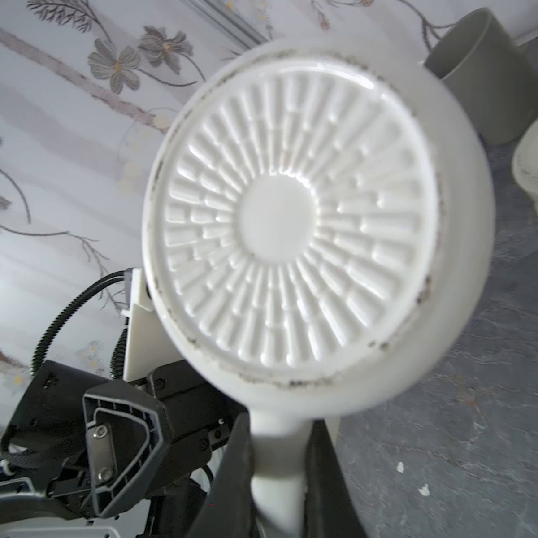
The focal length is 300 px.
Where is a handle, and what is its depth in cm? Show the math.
Pixel: (280, 434)
Edge pixels: (254, 472), (305, 476)
Size in pixels = √((305 - 254)² + (476 - 472)²) = 51 px
True size ≈ 1.3 cm
Distance = focal length · true size / size in pixels = 300 · 1.3 / 51 = 7.6 cm
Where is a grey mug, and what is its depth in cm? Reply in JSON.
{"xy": [477, 60], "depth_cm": 29.8}
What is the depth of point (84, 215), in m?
0.625
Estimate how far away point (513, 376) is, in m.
0.244
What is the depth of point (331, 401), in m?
0.067
